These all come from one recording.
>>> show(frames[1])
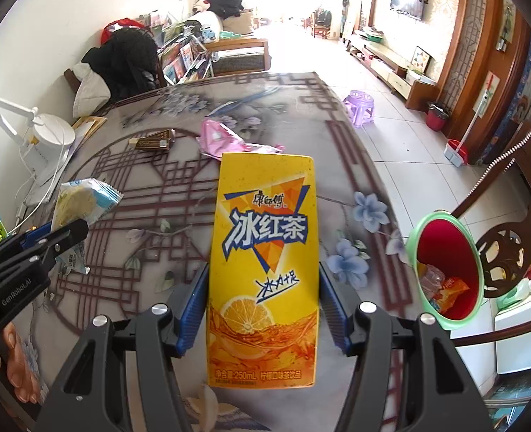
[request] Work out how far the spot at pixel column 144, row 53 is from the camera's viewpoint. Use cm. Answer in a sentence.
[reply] The depth is 56.1 cm.
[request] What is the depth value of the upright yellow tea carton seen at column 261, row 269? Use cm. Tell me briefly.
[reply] Maybe 9.7 cm.
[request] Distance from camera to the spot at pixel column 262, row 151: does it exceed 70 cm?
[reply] no
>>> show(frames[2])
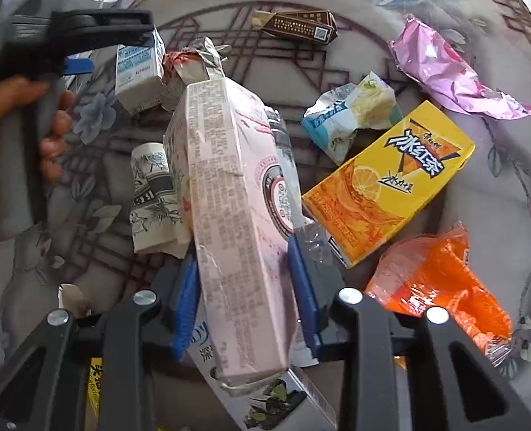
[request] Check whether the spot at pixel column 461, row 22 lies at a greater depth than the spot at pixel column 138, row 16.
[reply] yes
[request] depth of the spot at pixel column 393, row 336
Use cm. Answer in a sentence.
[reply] The spot at pixel column 393, row 336 sits about 7.2 cm away.
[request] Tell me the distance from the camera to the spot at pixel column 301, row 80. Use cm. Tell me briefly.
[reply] Close to 26.3 cm.
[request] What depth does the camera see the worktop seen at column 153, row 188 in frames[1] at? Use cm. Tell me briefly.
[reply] 31.6 cm from the camera.
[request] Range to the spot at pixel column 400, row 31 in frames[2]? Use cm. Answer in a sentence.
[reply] That's 26.6 cm.
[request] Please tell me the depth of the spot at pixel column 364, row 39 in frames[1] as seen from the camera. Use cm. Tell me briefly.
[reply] Approximately 222.0 cm.
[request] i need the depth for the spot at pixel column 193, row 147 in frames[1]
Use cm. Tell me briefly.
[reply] Approximately 36.1 cm.
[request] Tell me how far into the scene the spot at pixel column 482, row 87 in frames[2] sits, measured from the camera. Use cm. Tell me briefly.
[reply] Maybe 18.4 cm.
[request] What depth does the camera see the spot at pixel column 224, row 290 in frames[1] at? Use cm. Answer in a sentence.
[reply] Its depth is about 9.4 cm.
